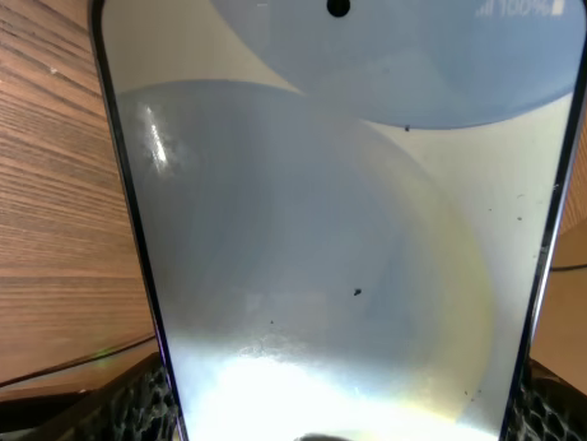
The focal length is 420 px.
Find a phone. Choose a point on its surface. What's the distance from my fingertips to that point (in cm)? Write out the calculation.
Where the fingertips would meet: pixel (346, 376), depth ≈ 9.5 cm
Phone: pixel (344, 131), depth ≈ 6.8 cm
Forward = object depth - fingertip depth = 6.8 - 9.5 = -2.7 cm
Right of the fingertips ≈ 0.0 cm
Down from the fingertips ≈ -5.0 cm
Distance = sqrt(forward^2 + right^2 + down^2) = sqrt((-2.7)^2 + 0.0^2 + (-5.0)^2) = 5.7 cm
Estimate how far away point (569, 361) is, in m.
0.68
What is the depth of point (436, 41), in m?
0.06
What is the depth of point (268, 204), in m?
0.07
